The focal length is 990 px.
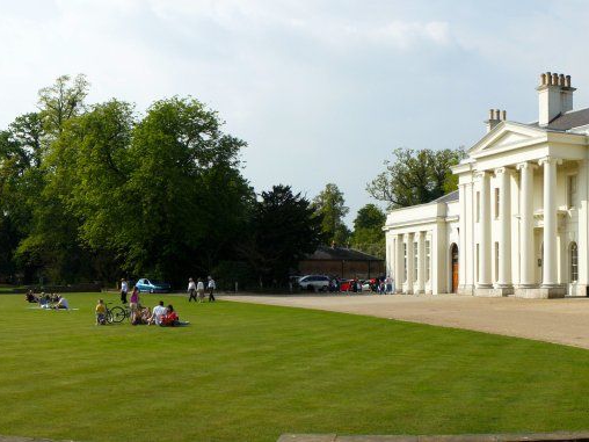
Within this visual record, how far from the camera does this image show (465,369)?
57.8ft

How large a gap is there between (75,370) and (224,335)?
30.1 feet

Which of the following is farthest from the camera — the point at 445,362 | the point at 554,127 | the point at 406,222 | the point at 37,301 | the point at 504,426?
the point at 406,222

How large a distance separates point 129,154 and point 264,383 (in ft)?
189

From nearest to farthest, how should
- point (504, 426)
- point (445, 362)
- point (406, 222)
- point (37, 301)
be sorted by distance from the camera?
point (504, 426) < point (445, 362) < point (37, 301) < point (406, 222)

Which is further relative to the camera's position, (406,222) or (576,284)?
(406,222)

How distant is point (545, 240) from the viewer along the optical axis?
5220 cm

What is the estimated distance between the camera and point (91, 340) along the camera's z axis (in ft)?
77.8

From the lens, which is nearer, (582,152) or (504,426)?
(504,426)

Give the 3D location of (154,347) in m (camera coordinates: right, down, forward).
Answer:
(-3.10, 2.80, 21.84)

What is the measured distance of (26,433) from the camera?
10898 mm

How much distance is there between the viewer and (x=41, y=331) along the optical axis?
2728 centimetres

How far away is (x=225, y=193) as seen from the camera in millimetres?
73149

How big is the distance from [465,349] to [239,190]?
53477mm

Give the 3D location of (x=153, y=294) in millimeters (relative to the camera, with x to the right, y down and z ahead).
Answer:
(-9485, 4912, 66178)

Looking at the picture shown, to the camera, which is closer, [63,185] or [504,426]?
[504,426]

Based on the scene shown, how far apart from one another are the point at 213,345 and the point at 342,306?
22.4 meters

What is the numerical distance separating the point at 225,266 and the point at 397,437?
204 ft

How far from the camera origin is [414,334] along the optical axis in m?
26.6

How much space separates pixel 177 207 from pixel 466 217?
20960 mm

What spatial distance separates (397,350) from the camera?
21.4 metres

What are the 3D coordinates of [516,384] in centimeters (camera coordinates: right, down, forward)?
(344, 254, 1559)

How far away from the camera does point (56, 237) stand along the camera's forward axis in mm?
78843
